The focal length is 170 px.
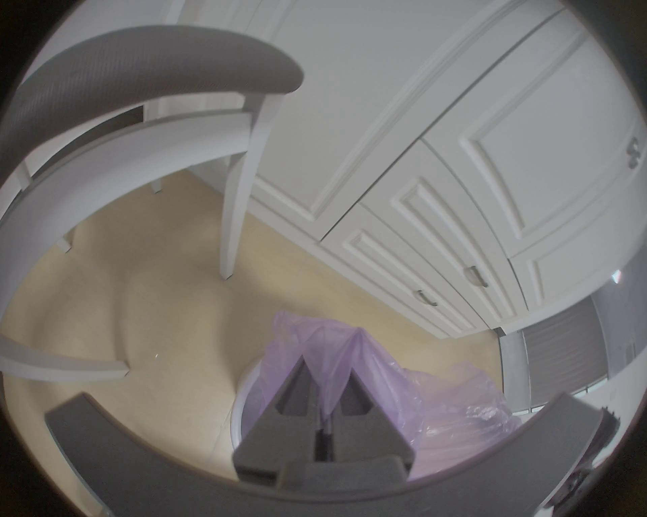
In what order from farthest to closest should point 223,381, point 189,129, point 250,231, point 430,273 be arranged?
point 250,231
point 430,273
point 223,381
point 189,129

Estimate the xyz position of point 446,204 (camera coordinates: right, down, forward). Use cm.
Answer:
(25.9, -11.5, 30.9)

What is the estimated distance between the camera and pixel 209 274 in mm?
392

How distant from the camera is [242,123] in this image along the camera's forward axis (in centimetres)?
12.2

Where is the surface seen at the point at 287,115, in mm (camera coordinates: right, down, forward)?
(-69, -287, 284)

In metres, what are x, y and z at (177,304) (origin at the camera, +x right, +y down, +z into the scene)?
(-0.330, 0.103, 0.321)

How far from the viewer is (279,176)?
1.298ft

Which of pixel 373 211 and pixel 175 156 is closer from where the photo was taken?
pixel 175 156

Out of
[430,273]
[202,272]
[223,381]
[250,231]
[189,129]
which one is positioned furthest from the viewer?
[250,231]

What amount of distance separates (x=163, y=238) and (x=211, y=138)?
0.42 metres

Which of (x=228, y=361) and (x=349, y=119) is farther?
(x=228, y=361)

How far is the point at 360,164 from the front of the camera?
319 mm

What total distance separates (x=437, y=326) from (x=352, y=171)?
724 mm

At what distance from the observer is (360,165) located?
321mm

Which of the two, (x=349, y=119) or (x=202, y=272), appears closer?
(x=349, y=119)

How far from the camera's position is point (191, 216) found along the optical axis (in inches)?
16.81

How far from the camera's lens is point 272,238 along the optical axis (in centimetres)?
53.8

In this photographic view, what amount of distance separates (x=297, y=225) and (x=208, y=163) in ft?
1.10

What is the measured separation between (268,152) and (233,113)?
0.28 metres

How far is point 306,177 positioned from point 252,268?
10.93 inches

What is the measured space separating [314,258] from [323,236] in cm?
11.5

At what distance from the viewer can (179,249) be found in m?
0.37

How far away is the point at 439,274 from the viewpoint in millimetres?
448
